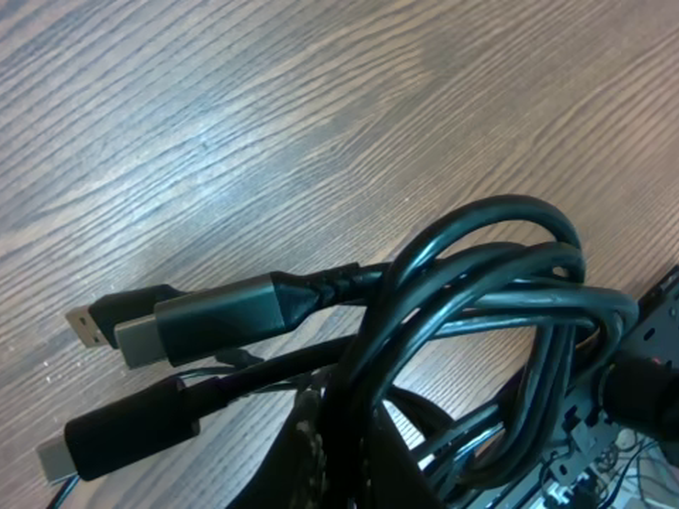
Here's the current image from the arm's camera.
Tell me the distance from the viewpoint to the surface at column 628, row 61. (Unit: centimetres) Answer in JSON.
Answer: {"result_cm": 43.9}
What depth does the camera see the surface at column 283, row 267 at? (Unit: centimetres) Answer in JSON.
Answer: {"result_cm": 35.3}
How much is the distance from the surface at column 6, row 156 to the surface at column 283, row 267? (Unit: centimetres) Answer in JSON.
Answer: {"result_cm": 19.5}
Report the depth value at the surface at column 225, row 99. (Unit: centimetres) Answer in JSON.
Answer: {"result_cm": 33.6}
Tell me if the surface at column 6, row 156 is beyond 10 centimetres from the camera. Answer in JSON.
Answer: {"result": true}
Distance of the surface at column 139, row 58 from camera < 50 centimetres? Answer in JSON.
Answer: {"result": true}
